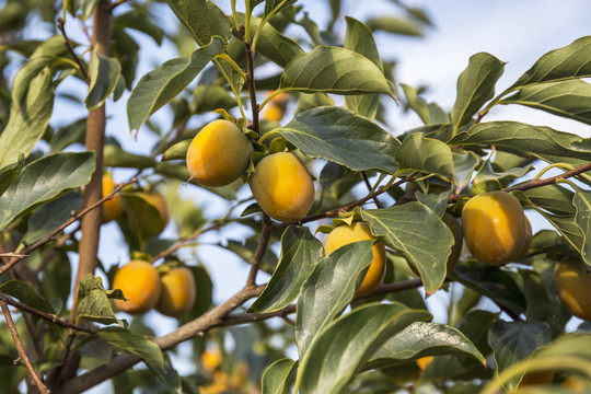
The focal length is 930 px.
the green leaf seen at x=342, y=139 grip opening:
4.6 cm
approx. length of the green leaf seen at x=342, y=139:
10.5 cm
